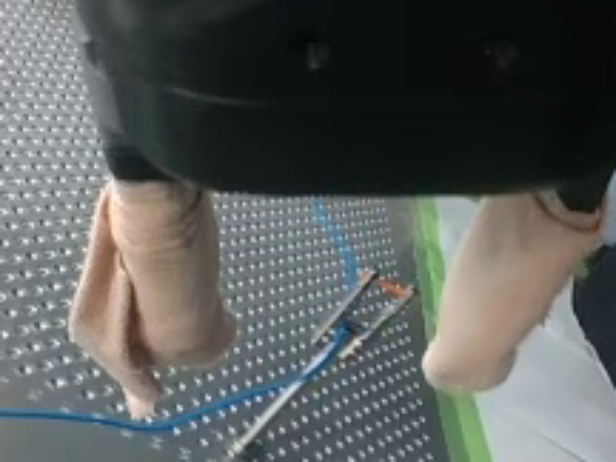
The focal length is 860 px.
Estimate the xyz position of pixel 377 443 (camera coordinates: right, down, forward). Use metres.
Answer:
(0.053, 0.161, 0.652)

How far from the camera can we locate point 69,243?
0.613m

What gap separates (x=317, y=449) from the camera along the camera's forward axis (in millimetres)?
608

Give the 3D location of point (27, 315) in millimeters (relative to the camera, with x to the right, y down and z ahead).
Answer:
(-176, 53, 538)

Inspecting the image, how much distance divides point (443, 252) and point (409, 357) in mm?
238

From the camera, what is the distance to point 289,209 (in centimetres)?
84.7

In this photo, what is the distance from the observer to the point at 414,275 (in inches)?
35.36

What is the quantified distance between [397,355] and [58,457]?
0.364m

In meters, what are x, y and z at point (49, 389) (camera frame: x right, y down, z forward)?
(-0.152, 0.093, 0.504)

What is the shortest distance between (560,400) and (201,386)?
46.8cm

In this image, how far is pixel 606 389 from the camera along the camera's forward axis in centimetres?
101.5

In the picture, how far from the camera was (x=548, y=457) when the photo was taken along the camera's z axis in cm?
79.6

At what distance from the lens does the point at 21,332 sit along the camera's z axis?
0.528 metres

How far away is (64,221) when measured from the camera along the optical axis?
24.74 inches

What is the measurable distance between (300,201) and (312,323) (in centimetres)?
18.6

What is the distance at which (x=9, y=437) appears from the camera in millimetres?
463
